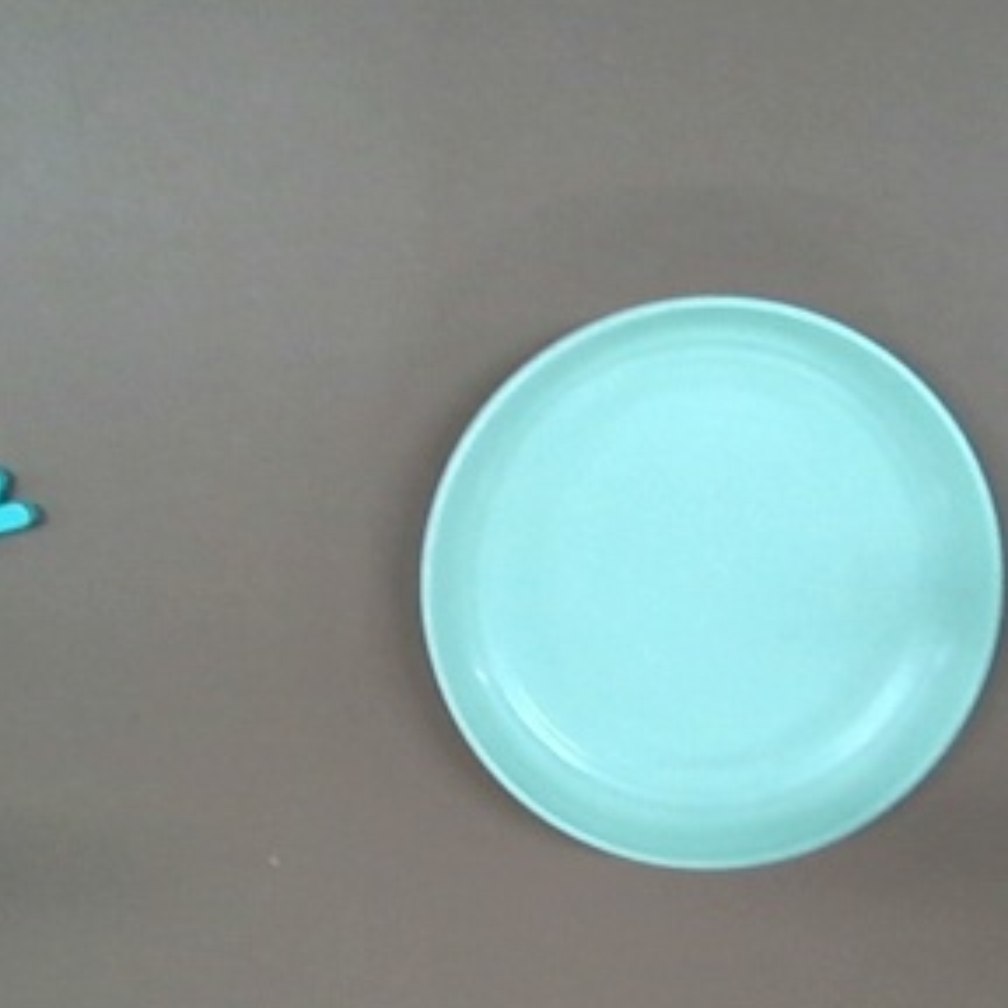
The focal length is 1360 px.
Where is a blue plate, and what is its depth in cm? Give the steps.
Location: (712, 561)
Edge pixels: (421, 582), (999, 582)
Apparent size = 999 − 421 = 578 px
Physical size ≈ 19.6 cm
Depth = focal length × physical size / apparent size = 1360 × 19.6 / 578 = 46.1 cm
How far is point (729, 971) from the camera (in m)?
0.527
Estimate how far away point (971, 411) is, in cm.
47.0
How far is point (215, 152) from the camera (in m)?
0.445
